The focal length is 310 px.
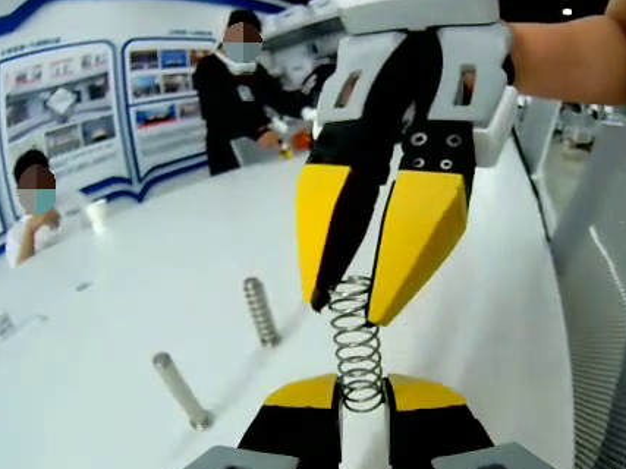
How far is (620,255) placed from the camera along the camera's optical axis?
17.1cm

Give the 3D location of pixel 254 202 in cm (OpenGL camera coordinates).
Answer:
(-13.3, 7.0, -69.0)

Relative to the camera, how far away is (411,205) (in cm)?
8.4

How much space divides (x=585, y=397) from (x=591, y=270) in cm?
15.0

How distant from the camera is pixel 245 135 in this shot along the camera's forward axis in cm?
144.5

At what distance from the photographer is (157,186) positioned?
2229 millimetres

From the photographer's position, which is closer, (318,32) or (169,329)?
(169,329)

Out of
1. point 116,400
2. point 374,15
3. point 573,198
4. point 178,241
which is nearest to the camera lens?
point 374,15

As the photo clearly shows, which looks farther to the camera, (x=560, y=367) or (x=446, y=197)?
(x=560, y=367)

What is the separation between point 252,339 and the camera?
0.246 metres

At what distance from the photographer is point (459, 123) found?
87 mm

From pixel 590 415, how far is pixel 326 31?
3110 mm

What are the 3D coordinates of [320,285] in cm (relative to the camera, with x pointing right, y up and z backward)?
(0.2, -1.6, -9.6)

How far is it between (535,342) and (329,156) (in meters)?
0.196

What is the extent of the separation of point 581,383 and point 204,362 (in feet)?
0.926

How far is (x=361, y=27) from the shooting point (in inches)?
4.90

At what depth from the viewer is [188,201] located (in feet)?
2.846

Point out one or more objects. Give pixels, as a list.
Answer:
- spring [358,345]
